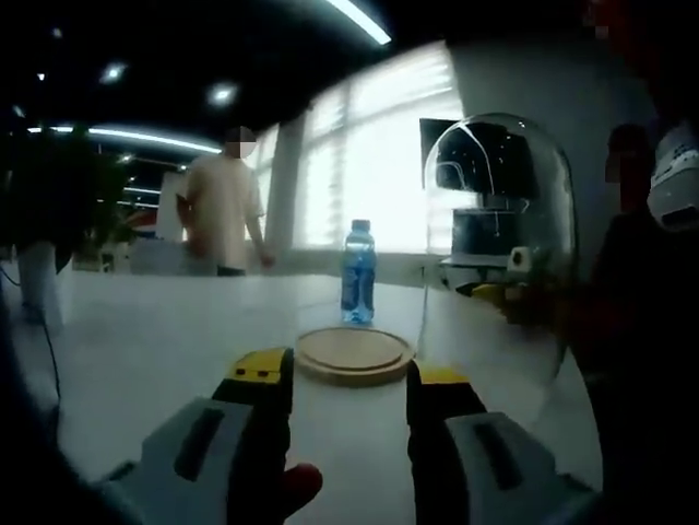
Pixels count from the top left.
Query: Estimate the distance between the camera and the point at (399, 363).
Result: From the viewpoint of this photo, the point at (399, 363) is 10.0 inches away.
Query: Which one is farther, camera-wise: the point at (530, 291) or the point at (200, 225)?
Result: Out of the point at (530, 291) and the point at (200, 225), the one further from the camera is the point at (200, 225).
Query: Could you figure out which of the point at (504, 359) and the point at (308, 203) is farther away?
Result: Of the pair the point at (504, 359) and the point at (308, 203), the one farther out is the point at (308, 203).
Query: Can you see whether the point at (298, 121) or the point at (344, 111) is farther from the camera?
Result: Comparing the point at (298, 121) with the point at (344, 111), the object at greater depth is the point at (298, 121).
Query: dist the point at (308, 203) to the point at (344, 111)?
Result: The real-world distance between the point at (308, 203) and the point at (344, 111) is approximately 42.6 inches.
